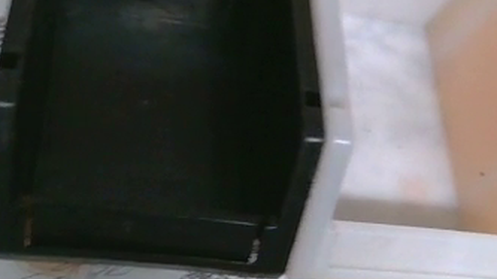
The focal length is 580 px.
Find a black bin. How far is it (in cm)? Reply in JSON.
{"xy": [158, 111], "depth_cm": 29.3}
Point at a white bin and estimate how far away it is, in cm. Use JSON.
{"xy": [457, 178], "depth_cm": 31.2}
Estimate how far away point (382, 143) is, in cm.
31.4
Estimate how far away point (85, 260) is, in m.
0.229
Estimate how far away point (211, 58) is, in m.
0.312
